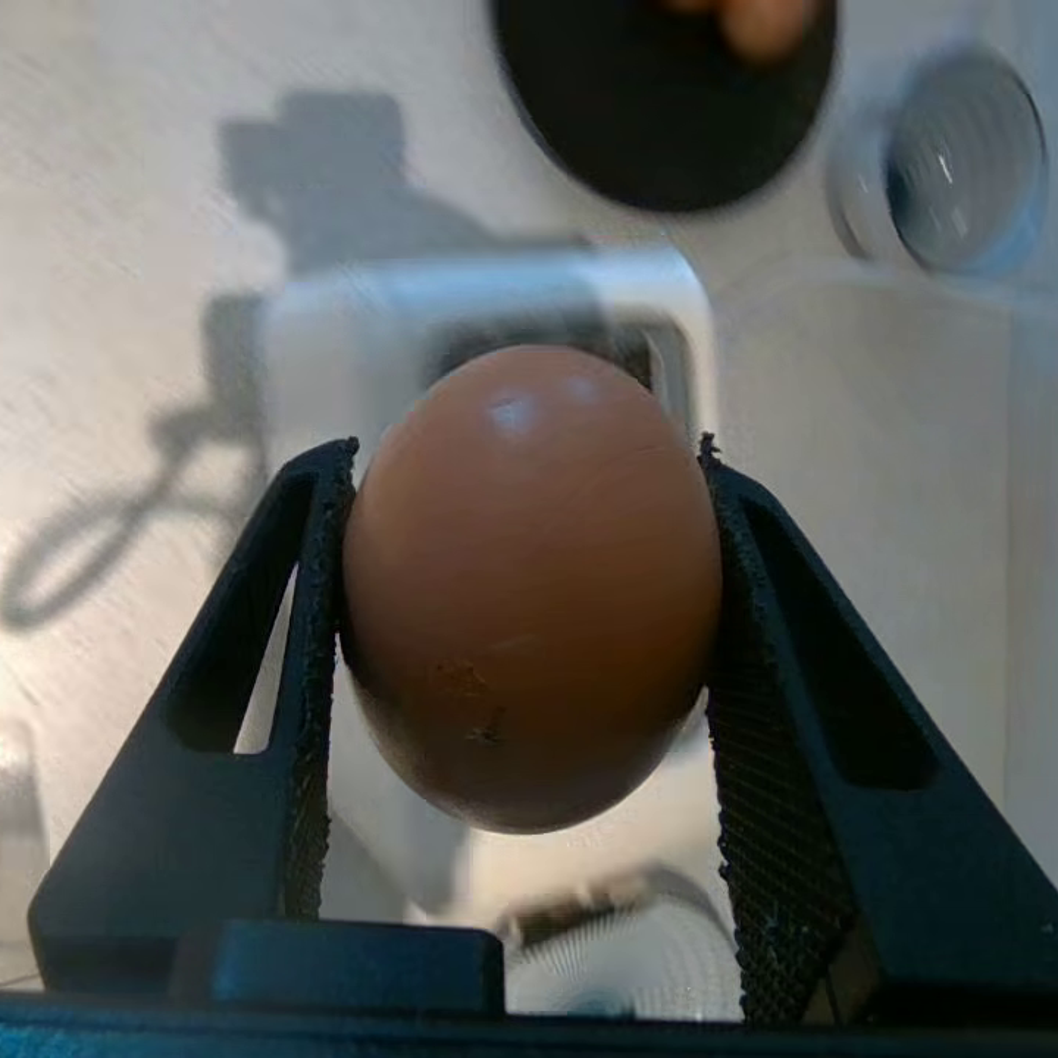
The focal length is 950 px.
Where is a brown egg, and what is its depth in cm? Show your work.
Pixel: (534, 541)
Opposite edges: (346, 589), (719, 589)
Size in the image = 719 - 346 = 373 px
Real size ≈ 3.9 cm
Distance = focal length × real size / size in the image = 950 × 3.9 / 373 = 9.9 cm
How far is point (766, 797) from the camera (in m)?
0.085
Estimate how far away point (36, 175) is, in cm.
36.6
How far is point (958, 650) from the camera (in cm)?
57.9
